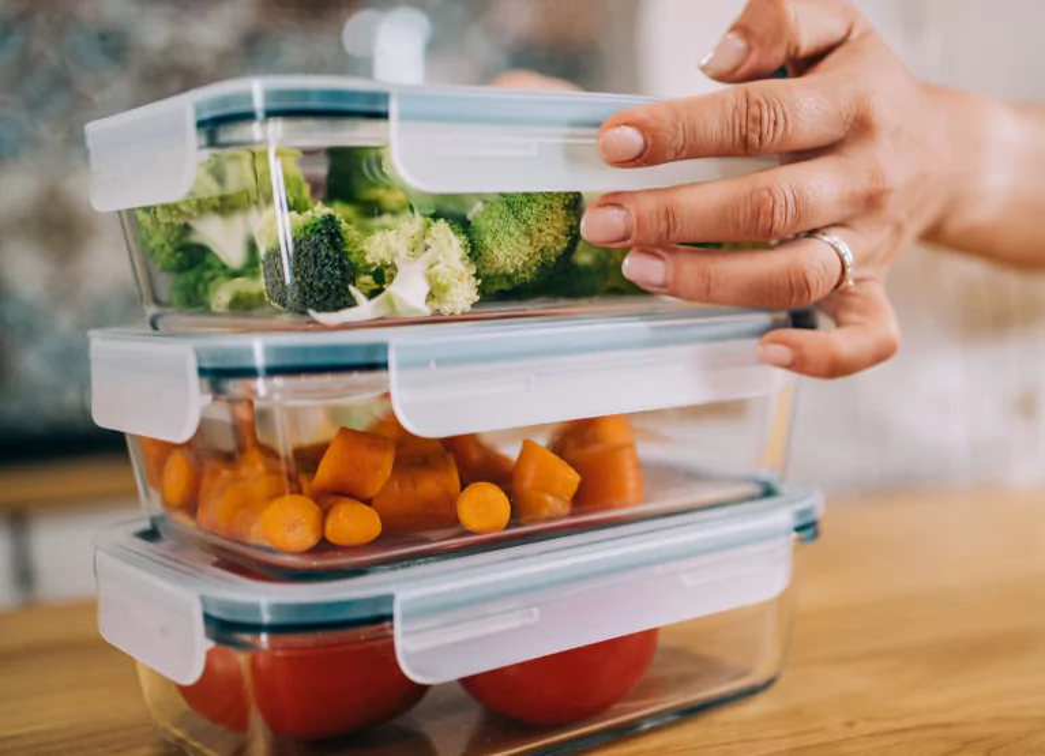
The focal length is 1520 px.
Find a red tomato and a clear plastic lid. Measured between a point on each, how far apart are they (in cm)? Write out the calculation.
Red tomato: at (566, 681), depth ≈ 45.8 cm
Clear plastic lid: at (461, 593), depth ≈ 43.1 cm
Gap across the image ≈ 4.3 cm
Depth gap = 45.8 - 43.1 = 2.7 cm
Straight-line distance = sqrt(gap across the image^2 + depth gap^2) = sqrt(4.3^2 + 2.7^2) = 5.1 cm
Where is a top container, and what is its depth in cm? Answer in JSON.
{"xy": [365, 202], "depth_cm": 42.6}
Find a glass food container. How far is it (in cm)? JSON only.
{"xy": [440, 429], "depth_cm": 43.0}
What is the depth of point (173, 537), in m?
0.48
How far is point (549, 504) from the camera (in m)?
0.46
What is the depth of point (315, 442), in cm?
42.7
